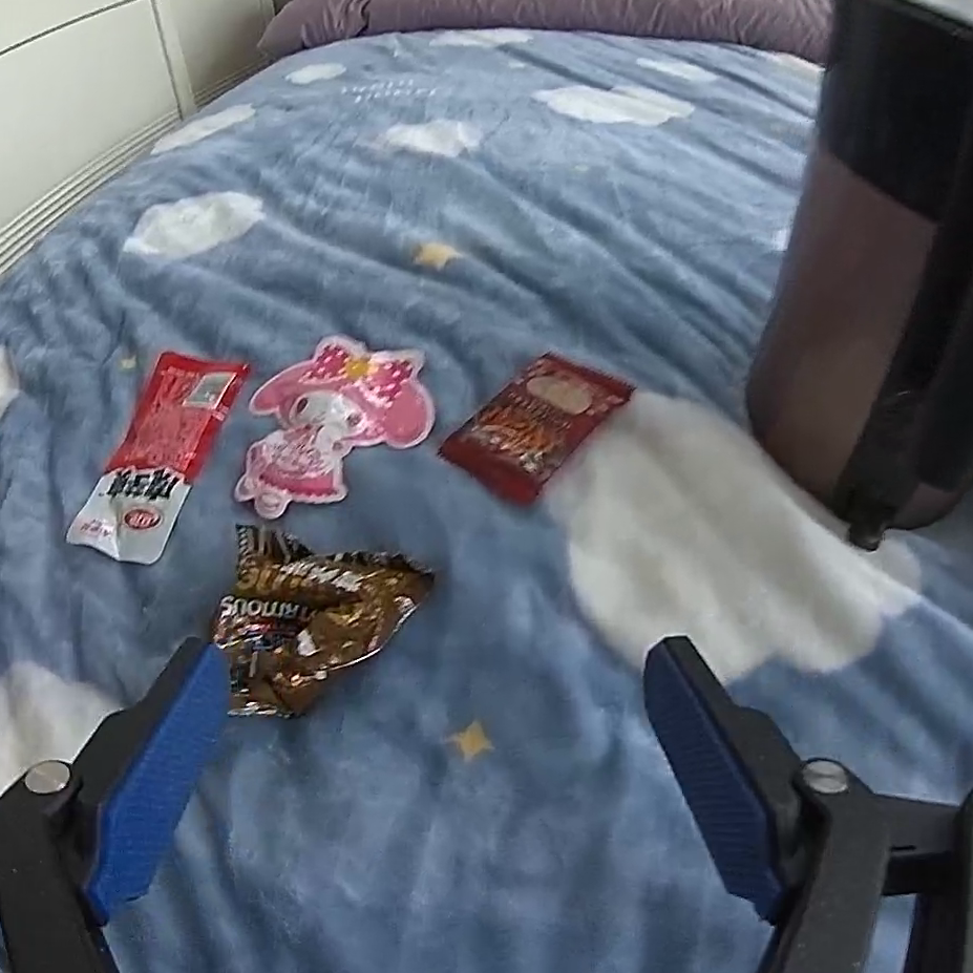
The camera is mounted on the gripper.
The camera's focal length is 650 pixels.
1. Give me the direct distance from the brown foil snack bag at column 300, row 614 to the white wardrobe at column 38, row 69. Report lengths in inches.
47 inches
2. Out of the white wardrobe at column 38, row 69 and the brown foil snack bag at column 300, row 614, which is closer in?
the brown foil snack bag
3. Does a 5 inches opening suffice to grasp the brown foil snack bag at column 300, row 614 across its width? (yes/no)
yes
